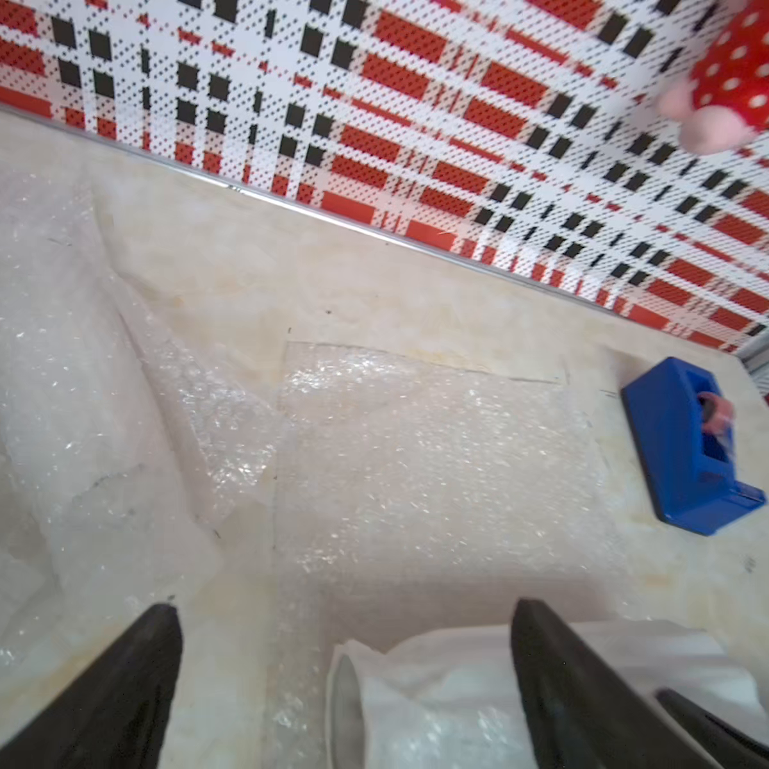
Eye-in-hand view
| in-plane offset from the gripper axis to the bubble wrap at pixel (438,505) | right 0.07 metres, down 0.15 metres |
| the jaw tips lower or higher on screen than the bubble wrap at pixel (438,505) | lower |
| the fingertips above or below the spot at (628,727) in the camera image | above |
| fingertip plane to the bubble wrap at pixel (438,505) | 0.20 metres |
